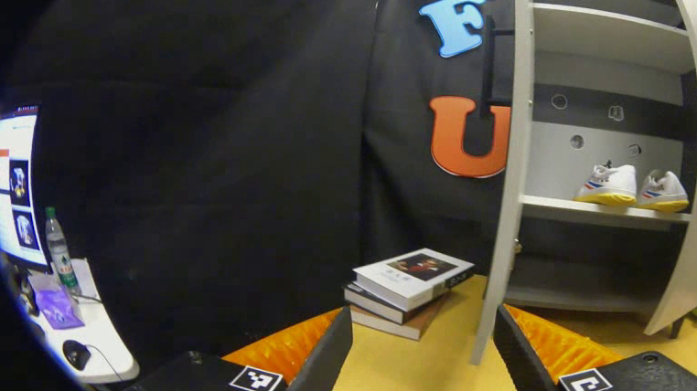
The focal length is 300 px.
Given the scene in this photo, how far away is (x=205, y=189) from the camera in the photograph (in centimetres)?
62.5

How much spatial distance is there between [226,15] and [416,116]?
666 millimetres

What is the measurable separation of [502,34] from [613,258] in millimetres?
815

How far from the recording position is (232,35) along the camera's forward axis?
22.47 inches

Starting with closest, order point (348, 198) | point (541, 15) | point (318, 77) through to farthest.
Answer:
point (541, 15) < point (318, 77) < point (348, 198)

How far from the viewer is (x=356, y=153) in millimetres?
944

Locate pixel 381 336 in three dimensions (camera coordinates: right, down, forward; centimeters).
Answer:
(4.5, 30.6, 50.0)

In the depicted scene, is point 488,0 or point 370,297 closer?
point 370,297

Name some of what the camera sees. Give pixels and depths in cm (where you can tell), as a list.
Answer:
- monitor (15,187)
- side desk (94,338)
- pale shoe cabinet (611,36): 33.3 cm
- bottle (59,251)

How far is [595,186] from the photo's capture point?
35.8 cm

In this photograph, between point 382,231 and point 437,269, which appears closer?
point 437,269

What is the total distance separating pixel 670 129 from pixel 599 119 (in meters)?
0.217

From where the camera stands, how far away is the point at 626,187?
289 mm

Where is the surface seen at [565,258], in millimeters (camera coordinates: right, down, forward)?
(495, 181, 531)

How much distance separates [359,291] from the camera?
0.592 m

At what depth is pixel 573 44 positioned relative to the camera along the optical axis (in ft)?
1.435

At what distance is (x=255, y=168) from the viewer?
2.331 ft

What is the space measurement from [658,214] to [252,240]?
882 mm
